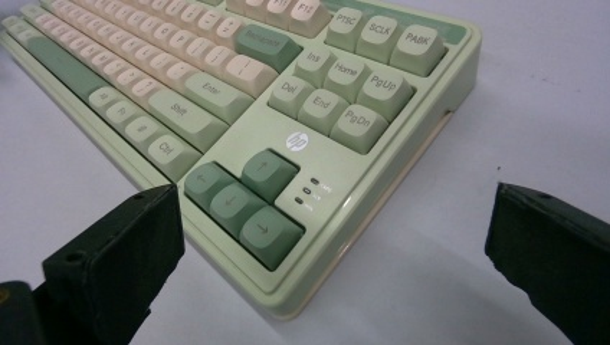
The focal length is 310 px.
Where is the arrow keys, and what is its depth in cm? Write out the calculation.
Pixel: (242, 199)
Opposite edges: (219, 223), (248, 191)
Span in pixels = √((248 − 219)² + (223 − 191)²) = 43 px
Actual span ≈ 1.6 cm
Depth = focal length × actual span / span in pixels = 310 × 1.6 / 43 = 11.5 cm
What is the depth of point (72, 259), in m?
0.058
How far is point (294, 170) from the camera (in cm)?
12.9
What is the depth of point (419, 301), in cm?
11.7
